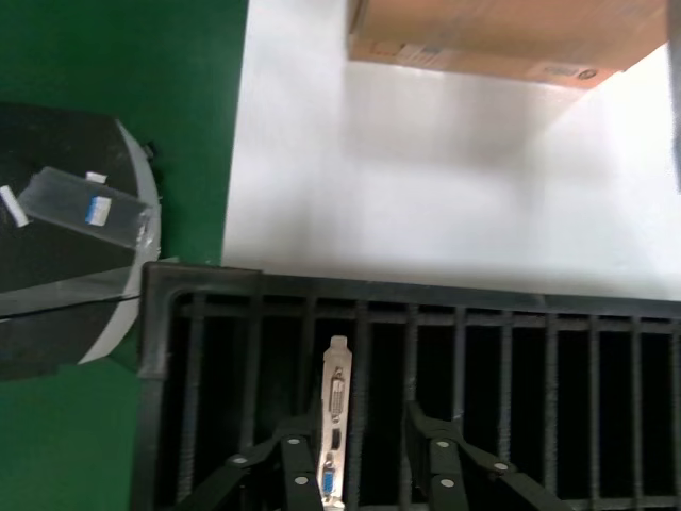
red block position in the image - Red block not found.
the surface at (334, 174) depth from viewpoint - 0.428m.
distance from camera to the container seen at (154, 320) - 0.254m.
